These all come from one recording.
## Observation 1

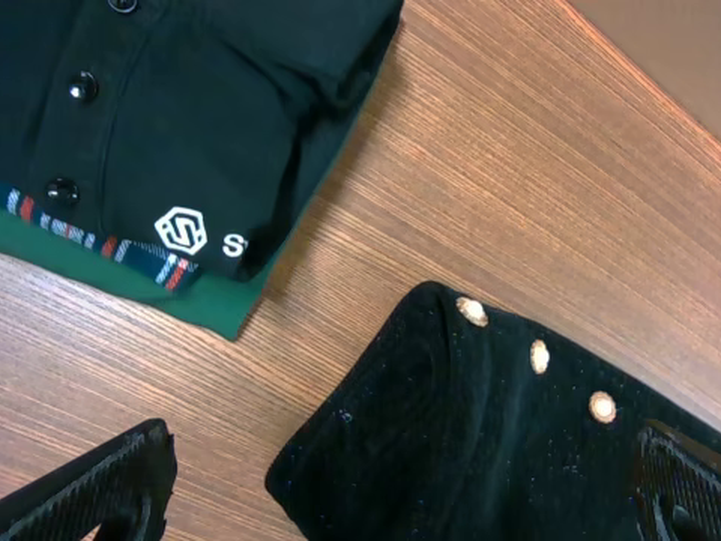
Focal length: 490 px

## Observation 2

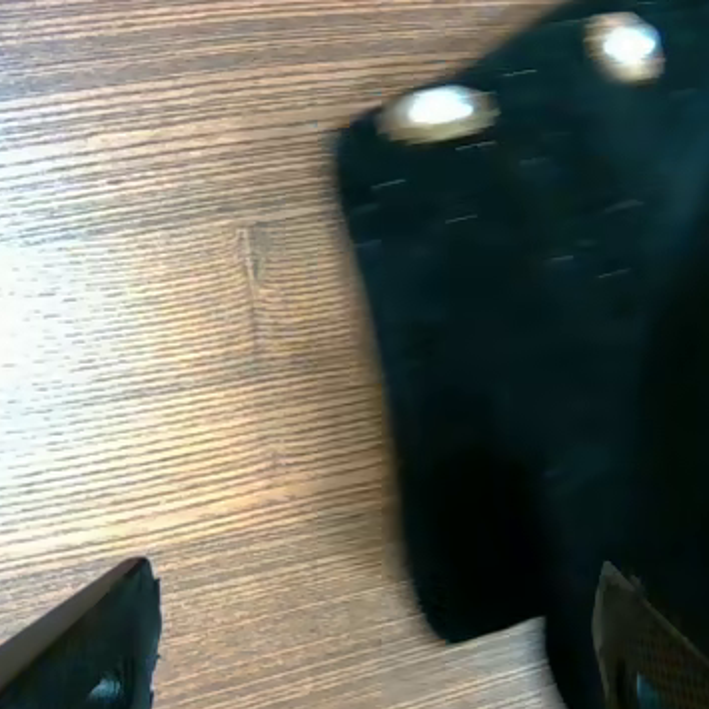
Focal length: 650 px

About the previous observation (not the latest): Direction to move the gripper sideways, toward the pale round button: right.
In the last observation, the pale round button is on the right.
